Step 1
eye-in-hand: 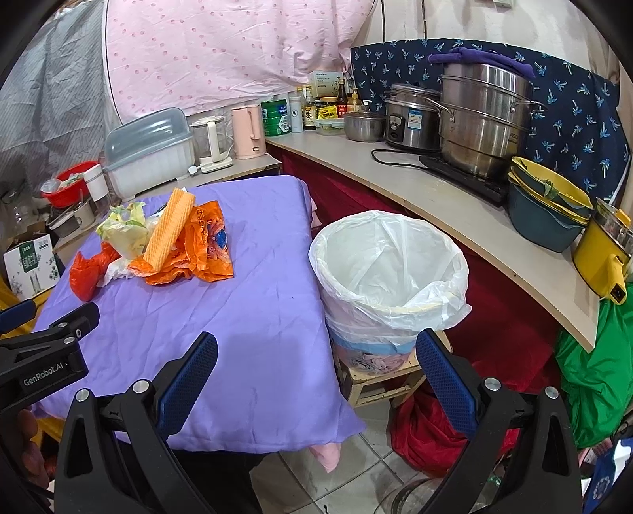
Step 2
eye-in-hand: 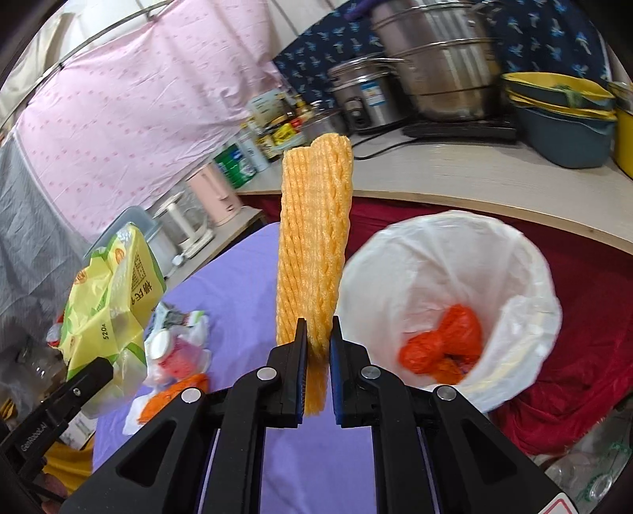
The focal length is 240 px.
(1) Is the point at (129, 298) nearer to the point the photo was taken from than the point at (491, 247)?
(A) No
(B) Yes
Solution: B
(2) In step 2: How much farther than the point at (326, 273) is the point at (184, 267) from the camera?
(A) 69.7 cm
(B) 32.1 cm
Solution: A
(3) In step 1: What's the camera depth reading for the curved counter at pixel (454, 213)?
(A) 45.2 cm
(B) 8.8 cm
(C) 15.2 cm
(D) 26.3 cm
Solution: A
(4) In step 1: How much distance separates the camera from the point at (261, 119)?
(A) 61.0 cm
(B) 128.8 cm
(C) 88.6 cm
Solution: C
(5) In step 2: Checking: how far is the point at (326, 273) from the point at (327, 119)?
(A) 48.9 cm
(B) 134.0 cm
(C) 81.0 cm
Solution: C
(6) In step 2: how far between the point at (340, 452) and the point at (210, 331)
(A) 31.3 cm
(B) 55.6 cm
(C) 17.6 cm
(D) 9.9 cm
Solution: A
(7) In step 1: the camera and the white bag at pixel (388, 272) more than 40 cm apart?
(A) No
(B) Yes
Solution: B
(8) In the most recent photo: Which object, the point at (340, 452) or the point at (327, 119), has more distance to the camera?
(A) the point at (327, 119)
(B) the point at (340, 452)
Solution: A
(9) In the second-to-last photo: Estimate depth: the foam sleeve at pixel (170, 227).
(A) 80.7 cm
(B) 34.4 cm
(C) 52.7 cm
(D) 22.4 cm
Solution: B
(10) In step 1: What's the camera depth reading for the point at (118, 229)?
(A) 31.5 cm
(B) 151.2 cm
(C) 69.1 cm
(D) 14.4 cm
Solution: A
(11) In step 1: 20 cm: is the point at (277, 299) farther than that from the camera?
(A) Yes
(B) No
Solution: A
